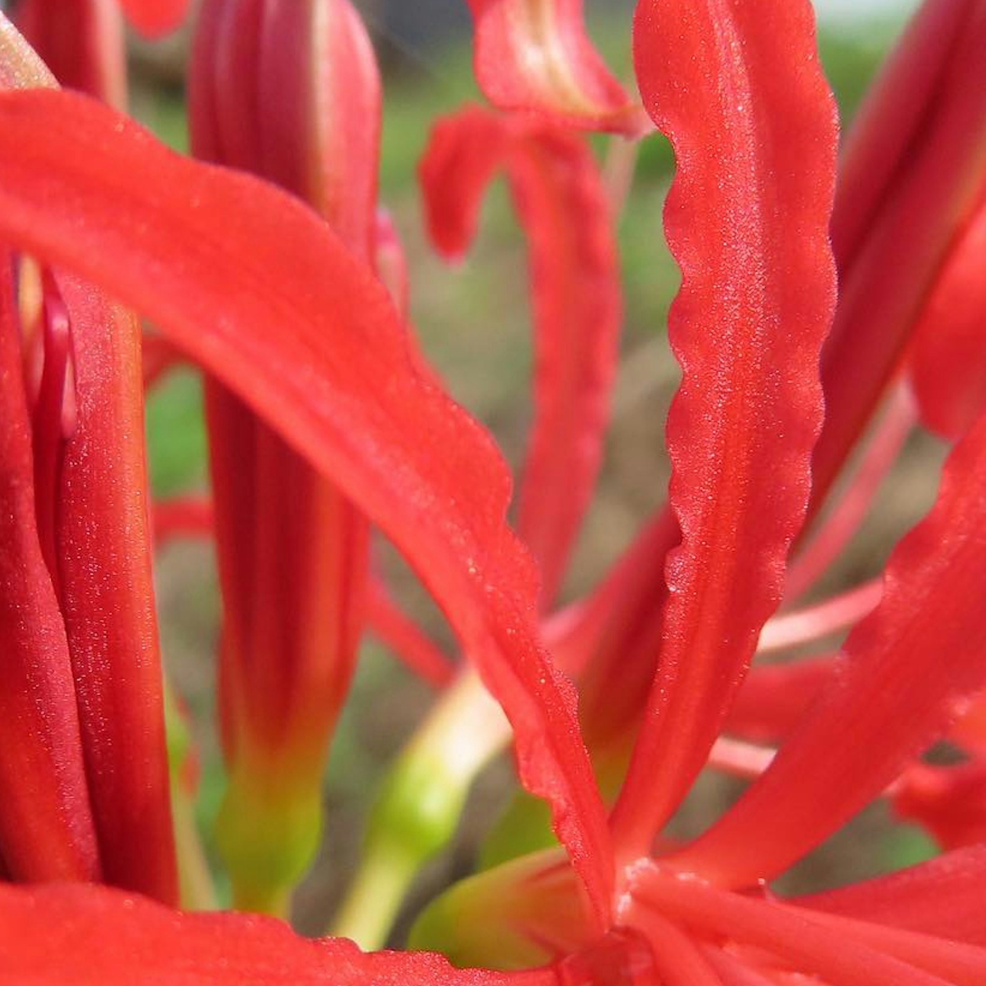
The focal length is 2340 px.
Operator: Compute the depth of the red petal at column 714, row 225 in camera coordinates. Measure in mm. Just the number.
Robot: 76
Operator: Compute the depth of the green stem at column 420, row 808 in camera coordinates. Measure in mm. Just the number.
Robot: 101
Operator: Compute the depth of the spot at column 387, row 979 in camera coordinates. Measure in mm. Just the number.
Robot: 71
Operator: Compute the depth of the spot at column 796, row 227 in camera coordinates. Measure in mm. Just the number.
Robot: 77
Operator: Compute the depth of the spot at column 560, row 394 in camera coordinates. Measure in mm. Just the number.
Robot: 108
